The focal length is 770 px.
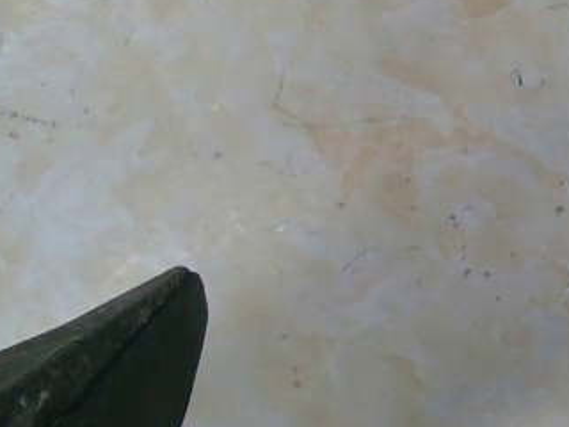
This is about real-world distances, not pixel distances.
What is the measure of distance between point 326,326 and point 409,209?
54 mm

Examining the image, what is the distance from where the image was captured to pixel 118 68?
31.5cm

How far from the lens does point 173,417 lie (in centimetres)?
14.0

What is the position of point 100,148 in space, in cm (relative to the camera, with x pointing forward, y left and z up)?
(31.4, 6.8, 2.5)

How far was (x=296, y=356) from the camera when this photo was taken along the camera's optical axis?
297mm

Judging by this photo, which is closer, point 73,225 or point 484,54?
point 484,54

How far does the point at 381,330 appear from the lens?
0.957 feet

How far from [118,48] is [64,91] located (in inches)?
1.02

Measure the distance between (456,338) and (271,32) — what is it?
5.43 inches

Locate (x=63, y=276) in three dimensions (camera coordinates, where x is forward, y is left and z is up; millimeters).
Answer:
(313, 80, -23)

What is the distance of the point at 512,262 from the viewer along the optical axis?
11.19 inches

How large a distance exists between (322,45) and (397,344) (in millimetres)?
119

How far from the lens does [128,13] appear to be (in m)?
0.32

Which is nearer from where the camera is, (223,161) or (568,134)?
(568,134)

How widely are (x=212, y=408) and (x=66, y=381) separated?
20.5cm

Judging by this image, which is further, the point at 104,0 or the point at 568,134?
the point at 104,0

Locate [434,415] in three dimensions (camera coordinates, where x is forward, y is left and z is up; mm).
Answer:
(286, -56, -76)

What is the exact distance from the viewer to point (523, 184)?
285mm

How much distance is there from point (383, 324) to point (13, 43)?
0.18 m

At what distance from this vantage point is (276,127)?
0.30m

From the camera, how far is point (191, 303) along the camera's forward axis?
14.8cm
